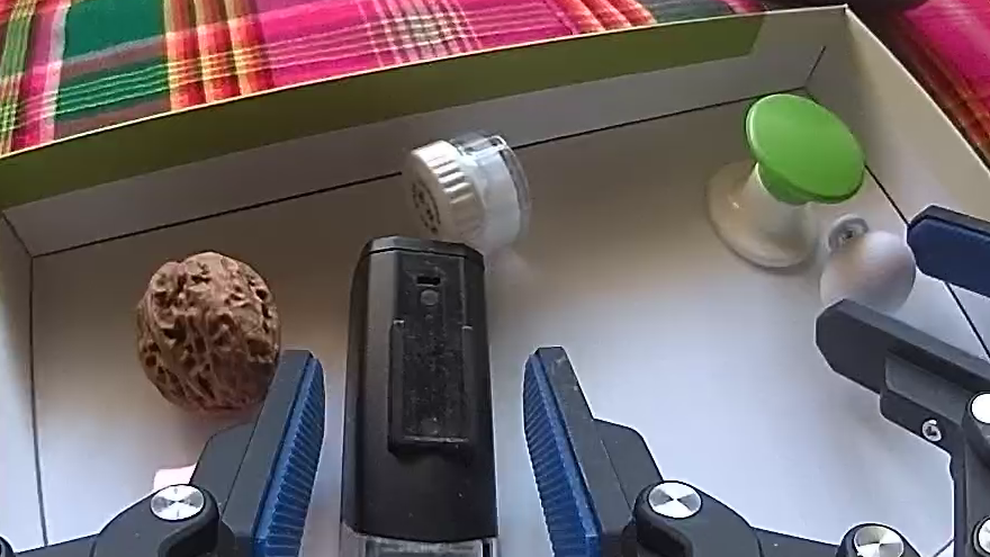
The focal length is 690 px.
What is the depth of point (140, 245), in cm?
15.5
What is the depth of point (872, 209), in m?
0.17
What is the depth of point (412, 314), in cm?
12.6
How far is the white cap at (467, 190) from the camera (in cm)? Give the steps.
Physical size ≈ 2.3 cm
Opposite edges: (457, 139), (479, 248)
Size in the image = √((479 - 457)² + (248 - 139)²) = 111 px
Depth = focal length · physical size / size in the image = 690 · 2.3 / 111 = 14.3 cm
